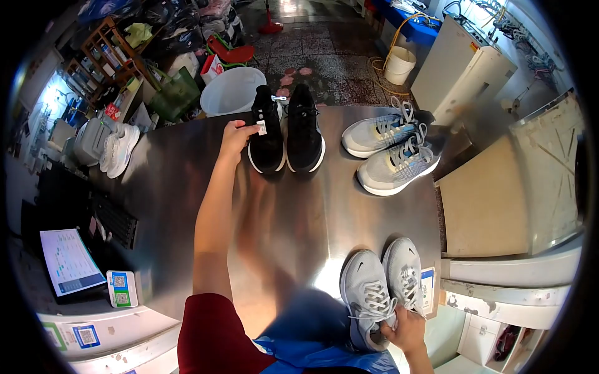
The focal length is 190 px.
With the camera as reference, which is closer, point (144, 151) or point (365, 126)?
point (365, 126)

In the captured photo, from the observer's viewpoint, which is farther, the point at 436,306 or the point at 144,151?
the point at 144,151

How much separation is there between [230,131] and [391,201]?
1650mm

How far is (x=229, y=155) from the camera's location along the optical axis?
38.9cm

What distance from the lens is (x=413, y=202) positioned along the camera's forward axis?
1.57 metres

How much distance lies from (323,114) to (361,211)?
978mm

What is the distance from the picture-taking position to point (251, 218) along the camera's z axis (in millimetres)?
561

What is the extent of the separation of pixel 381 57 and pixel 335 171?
5.938 ft

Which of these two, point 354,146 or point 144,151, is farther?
point 144,151

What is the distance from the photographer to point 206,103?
126.4 centimetres

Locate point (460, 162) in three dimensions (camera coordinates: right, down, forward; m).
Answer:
(1.499, -0.160, 1.293)

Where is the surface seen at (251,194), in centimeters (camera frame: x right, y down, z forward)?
(-13.5, 4.6, 54.8)

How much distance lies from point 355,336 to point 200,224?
437 mm

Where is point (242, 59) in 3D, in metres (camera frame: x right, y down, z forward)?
(-0.583, -1.258, 1.683)

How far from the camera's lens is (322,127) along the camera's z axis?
171.1cm

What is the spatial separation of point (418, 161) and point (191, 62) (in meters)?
1.74

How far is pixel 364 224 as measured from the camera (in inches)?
64.97

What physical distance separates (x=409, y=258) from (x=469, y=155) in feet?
5.08

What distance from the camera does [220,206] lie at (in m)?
0.36

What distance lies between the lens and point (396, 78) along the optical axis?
5.713ft

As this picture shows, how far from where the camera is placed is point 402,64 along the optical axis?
160.5 cm
